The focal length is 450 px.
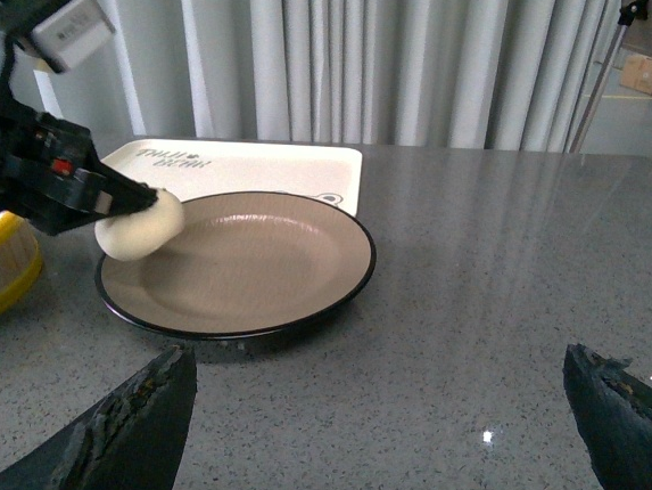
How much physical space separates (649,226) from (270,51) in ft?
1.907

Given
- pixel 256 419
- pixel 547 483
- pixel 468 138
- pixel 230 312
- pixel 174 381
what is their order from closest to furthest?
pixel 174 381 < pixel 547 483 < pixel 256 419 < pixel 230 312 < pixel 468 138

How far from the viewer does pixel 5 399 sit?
301 mm

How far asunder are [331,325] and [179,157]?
0.471 m

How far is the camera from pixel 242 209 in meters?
0.462

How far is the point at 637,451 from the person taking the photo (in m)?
0.077

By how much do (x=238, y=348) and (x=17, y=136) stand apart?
199 mm

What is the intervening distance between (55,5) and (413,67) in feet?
1.899

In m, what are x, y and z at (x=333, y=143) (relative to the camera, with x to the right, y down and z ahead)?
(0.014, -0.179, 0.801)

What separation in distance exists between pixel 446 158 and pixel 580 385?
68.1 centimetres

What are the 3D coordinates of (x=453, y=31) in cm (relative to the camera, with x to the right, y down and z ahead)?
(20.2, -33.9, 71.9)

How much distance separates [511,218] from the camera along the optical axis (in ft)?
1.788

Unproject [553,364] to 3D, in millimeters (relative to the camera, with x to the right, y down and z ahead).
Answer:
(168, 88, 328)

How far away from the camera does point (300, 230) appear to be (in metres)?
0.442

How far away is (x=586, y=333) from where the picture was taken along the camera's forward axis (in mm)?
359

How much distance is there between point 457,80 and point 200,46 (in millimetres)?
420

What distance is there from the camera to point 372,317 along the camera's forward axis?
14.77 inches

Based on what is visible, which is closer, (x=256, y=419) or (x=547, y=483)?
(x=547, y=483)

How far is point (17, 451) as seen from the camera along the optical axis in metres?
0.265

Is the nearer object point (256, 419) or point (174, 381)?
point (174, 381)

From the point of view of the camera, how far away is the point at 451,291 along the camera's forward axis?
0.410 metres

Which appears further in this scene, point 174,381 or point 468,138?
point 468,138

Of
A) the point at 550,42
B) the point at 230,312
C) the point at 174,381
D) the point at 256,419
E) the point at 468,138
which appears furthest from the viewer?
the point at 468,138
